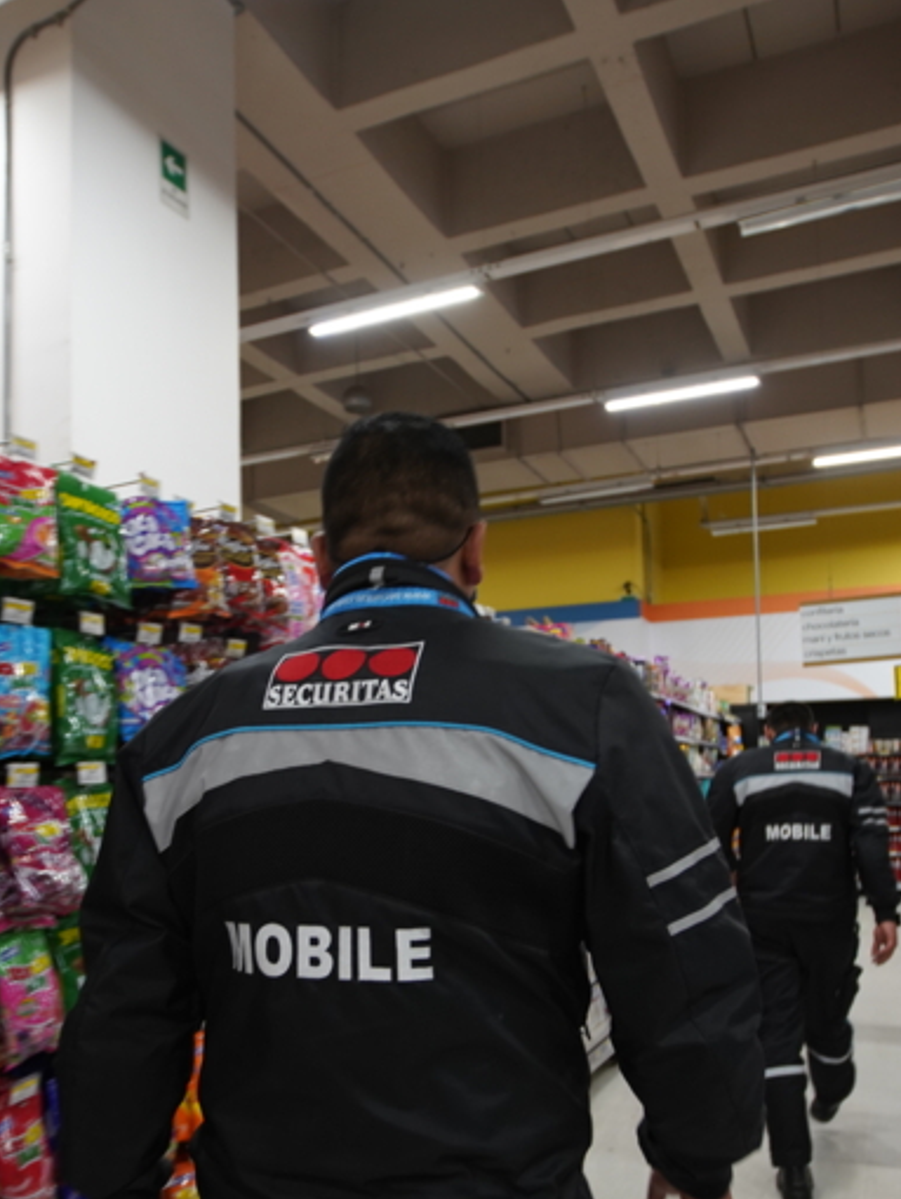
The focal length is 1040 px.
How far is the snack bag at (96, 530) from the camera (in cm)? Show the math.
Edges: (89, 482), (94, 599)
True span ≈ 23.5 cm
Span in the image = √((94 − 89)² + (599 − 482)²) = 117 px
Depth = focal length × true span / span in the image = 1040 × 23.5 / 117 = 208.9 cm
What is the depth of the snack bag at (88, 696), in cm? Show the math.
Edges: (76, 631), (78, 761)
True span ≈ 25.7 cm
Span in the image = √((78 − 76)² + (761 − 631)²) = 130 px
Depth = focal length × true span / span in the image = 1040 × 25.7 / 130 = 205.6 cm
